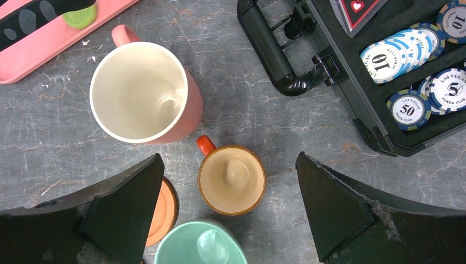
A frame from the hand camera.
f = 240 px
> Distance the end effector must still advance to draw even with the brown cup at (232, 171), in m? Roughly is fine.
0.06 meters
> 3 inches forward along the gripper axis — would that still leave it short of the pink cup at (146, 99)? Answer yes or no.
Yes
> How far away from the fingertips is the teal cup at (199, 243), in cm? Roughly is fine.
17 centimeters
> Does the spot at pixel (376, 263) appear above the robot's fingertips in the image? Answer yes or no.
No
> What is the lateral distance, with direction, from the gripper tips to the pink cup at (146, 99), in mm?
93 millimeters left
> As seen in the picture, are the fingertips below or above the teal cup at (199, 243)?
Above
